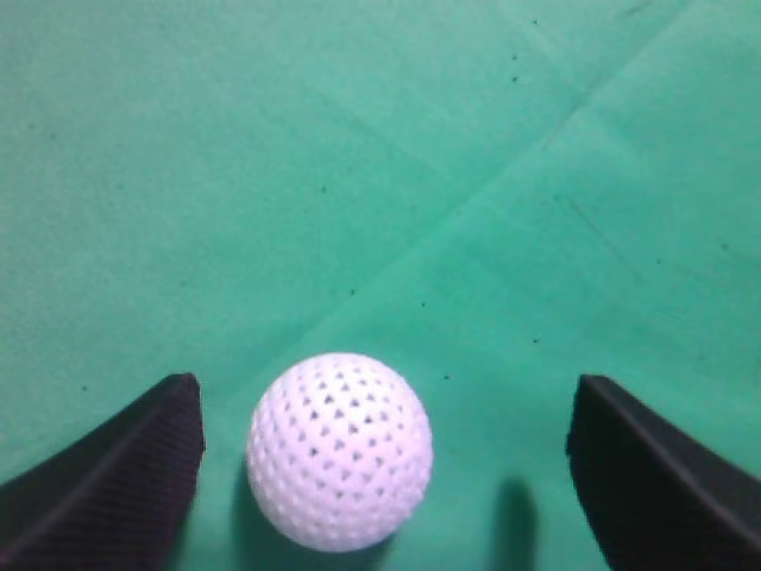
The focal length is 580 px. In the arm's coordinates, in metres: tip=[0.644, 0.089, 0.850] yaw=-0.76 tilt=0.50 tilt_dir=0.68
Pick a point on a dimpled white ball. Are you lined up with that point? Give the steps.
Dimpled white ball: pixel (339, 455)
Where the gripper would land: (391, 419)
Offset right in the picture ≈ -0.011 m
Offset up in the picture ≈ -0.005 m
Picture right, in the arm's axes = (cos(yaw), sin(yaw)) = (cos(-0.76), sin(-0.76)) = (0.725, -0.689)
Picture up, in the arm's axes = (-sin(yaw), cos(yaw)) = (0.689, 0.725)
Move = offset right * picture right + offset up * picture up = -0.011 * (0.725, -0.689) + (-0.005) * (0.689, 0.725) = (-0.011, 0.004) m
New position = tip + move = (0.644, 0.089) + (-0.011, 0.004) = (0.633, 0.093) m
Length of the move = sqrt((-0.011)^2 + 0.004^2) = 0.012 m
Lined up (within 0.02 m)? 0.012 < 0.02, so yes
